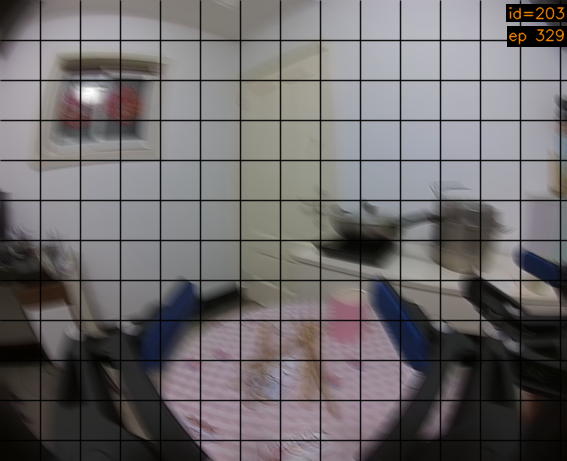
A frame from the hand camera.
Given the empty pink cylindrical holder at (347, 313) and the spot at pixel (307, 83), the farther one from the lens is the spot at pixel (307, 83).
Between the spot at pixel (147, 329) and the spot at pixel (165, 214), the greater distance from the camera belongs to the spot at pixel (165, 214).
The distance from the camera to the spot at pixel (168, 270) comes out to 1490 mm.
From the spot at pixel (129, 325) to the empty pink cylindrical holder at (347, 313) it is 426 mm.
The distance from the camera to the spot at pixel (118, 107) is 1110 mm.
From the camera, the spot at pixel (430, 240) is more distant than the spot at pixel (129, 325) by 864 mm.
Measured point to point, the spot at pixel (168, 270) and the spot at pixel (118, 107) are 1318 mm apart.
